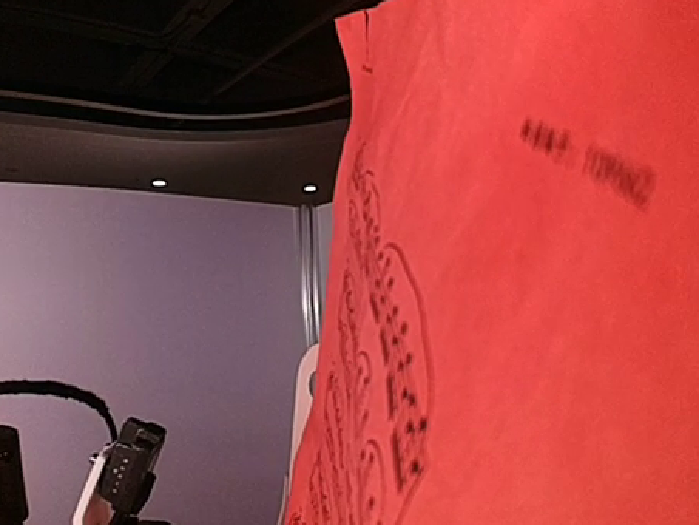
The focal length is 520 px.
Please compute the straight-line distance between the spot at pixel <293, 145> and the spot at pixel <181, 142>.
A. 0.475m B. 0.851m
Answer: B
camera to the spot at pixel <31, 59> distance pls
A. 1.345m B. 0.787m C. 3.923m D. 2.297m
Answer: D
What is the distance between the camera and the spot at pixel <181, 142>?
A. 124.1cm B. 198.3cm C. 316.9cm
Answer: C
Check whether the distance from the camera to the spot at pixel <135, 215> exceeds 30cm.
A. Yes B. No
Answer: A
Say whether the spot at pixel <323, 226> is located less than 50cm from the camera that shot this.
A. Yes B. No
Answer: B
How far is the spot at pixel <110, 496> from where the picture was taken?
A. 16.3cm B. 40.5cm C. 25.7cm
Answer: C
